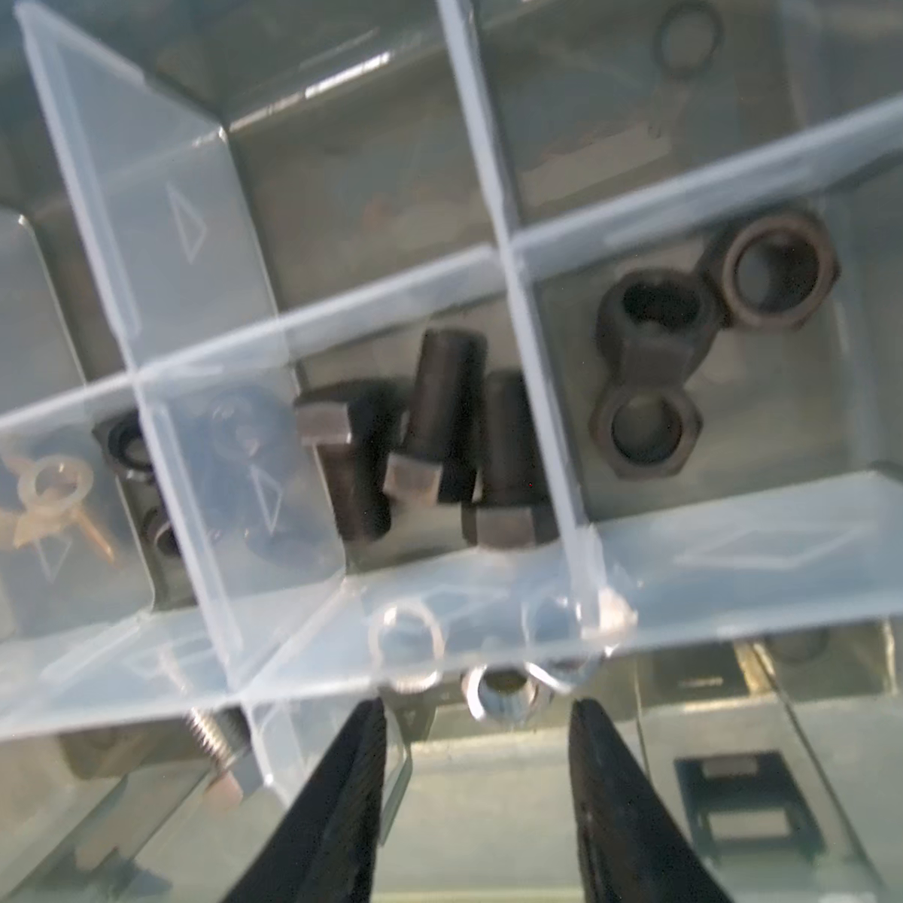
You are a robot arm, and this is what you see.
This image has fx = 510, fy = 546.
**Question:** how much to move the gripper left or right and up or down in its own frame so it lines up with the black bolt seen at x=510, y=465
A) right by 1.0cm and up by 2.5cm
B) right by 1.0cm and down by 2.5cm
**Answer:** A

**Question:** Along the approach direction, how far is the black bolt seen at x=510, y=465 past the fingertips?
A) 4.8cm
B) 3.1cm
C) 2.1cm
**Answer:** A

